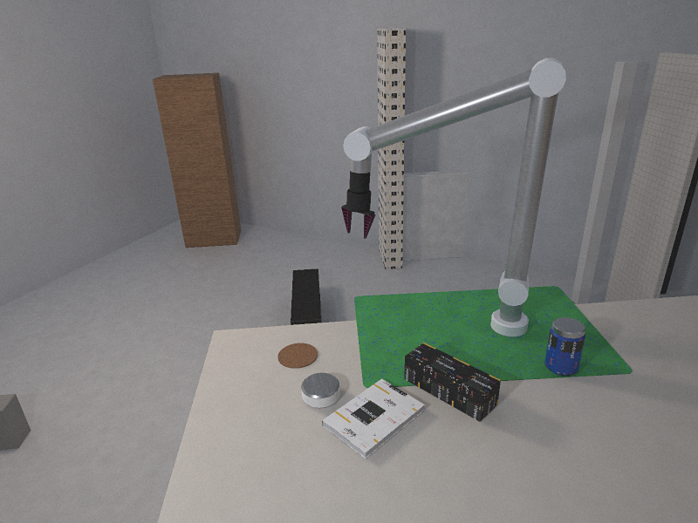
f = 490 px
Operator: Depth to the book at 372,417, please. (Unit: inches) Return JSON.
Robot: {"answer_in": 40}
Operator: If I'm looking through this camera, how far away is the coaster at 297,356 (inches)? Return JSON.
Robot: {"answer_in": 49}
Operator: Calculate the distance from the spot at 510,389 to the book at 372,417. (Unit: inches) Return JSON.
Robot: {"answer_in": 13}
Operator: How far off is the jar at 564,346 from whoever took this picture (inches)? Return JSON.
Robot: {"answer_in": 43}
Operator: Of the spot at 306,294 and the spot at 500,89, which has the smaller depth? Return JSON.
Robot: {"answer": "spot at 500,89"}
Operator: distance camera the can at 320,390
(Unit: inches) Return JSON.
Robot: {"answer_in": 42}
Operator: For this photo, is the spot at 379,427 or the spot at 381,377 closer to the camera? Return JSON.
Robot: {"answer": "spot at 379,427"}
